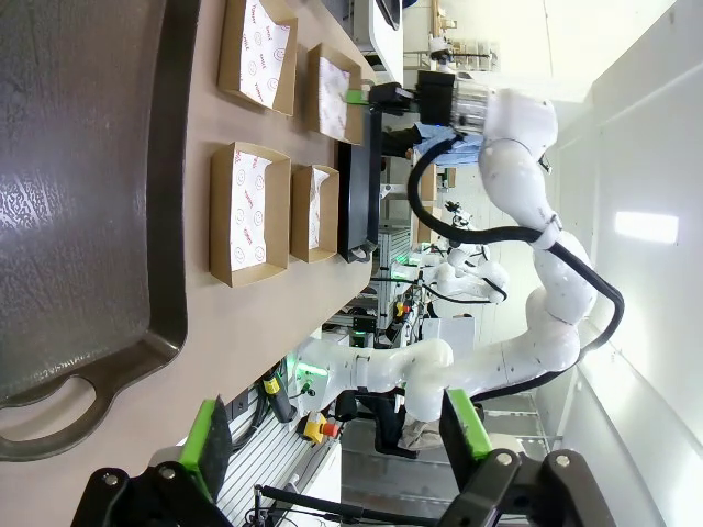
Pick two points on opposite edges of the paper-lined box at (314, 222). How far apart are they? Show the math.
Actual size ~ 15.7 cm
Edge pixels: (313, 262), (316, 165)
Size in the image = sqrt((316 - 313)**2 + (262 - 165)**2) = 97 px
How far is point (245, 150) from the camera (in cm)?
41.5
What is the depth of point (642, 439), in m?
2.15
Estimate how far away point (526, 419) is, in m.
4.50
